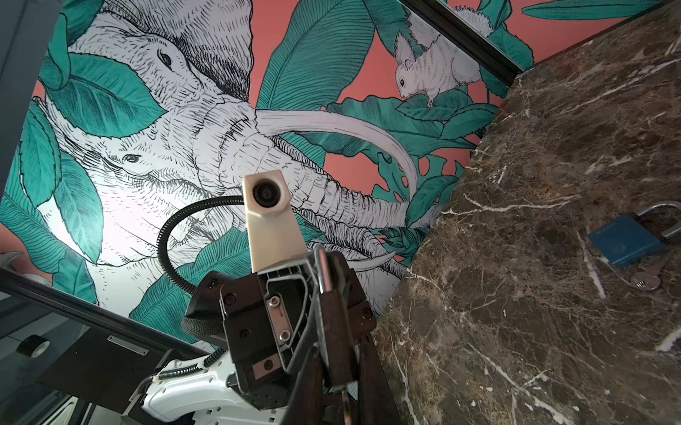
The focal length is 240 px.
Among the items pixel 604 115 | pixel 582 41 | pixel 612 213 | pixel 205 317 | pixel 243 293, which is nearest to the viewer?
pixel 243 293

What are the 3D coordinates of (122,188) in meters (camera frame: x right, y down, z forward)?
(-0.517, -0.072, 0.572)

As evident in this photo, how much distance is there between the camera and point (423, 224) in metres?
0.670

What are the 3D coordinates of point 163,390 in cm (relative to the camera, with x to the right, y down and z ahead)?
(-22.2, 20.3, 30.3)

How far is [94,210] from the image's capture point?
575mm

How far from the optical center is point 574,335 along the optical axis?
0.849 feet

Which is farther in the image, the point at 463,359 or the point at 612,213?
the point at 463,359

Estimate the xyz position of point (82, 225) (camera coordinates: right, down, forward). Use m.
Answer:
(-0.622, 0.011, 0.580)

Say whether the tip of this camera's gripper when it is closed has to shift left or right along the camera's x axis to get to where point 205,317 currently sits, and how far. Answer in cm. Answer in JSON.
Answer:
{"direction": "left", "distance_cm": 11.9}

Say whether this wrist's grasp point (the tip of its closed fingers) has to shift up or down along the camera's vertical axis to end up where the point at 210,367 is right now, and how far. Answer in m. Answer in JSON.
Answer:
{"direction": "down", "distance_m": 0.119}

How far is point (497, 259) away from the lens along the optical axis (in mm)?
390

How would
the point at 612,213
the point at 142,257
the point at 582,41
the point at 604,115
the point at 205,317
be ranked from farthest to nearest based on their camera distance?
the point at 142,257, the point at 582,41, the point at 604,115, the point at 612,213, the point at 205,317

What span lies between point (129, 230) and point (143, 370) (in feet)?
1.295

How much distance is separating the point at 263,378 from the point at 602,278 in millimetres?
355

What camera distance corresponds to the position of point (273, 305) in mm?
157

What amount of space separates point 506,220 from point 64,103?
92.8 cm

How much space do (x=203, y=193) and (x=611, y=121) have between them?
2.492 ft

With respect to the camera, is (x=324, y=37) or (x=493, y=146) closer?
(x=493, y=146)

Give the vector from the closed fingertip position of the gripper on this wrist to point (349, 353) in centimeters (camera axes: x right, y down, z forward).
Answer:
(0.5, -1.0, -1.6)

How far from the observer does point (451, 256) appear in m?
0.493

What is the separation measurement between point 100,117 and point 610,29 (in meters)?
1.011

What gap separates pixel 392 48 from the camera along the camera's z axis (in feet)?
1.928

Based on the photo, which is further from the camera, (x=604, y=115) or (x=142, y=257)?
(x=142, y=257)

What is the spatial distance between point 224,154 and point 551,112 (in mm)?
677

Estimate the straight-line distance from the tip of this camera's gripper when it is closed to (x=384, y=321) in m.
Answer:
0.560

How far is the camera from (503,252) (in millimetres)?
385

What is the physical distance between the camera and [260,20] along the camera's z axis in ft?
1.782
